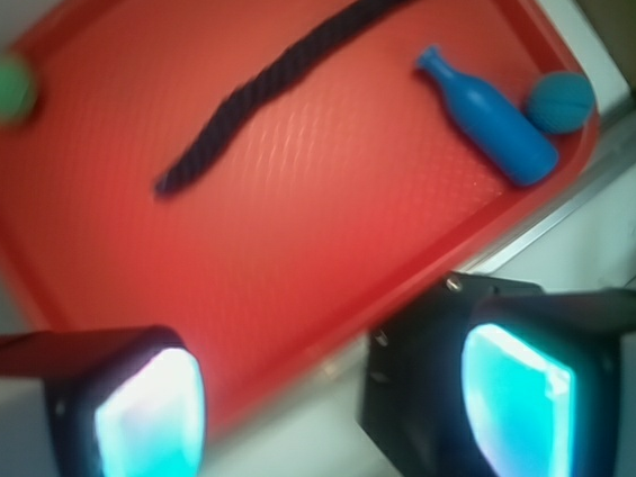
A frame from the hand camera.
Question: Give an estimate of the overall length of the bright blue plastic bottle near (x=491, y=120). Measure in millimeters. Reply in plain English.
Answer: Taking its longest dimension, the bright blue plastic bottle near (x=491, y=120) measures about 115 mm.

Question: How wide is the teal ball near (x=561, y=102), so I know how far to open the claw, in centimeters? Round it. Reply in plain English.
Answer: To fit around the teal ball near (x=561, y=102), the fingers should spread 4 cm.

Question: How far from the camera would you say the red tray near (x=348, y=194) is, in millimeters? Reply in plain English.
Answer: Along the camera's viewing axis, the red tray near (x=348, y=194) is 259 mm out.

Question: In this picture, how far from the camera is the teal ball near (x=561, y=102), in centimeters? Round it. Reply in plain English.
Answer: The z-distance from the camera to the teal ball near (x=561, y=102) is 23 cm.

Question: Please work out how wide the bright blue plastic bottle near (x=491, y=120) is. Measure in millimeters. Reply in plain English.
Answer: The bright blue plastic bottle near (x=491, y=120) has a width of 32 mm.

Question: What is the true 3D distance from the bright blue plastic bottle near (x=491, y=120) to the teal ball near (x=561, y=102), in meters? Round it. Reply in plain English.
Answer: The actual distance between the bright blue plastic bottle near (x=491, y=120) and the teal ball near (x=561, y=102) is close to 0.05 m.

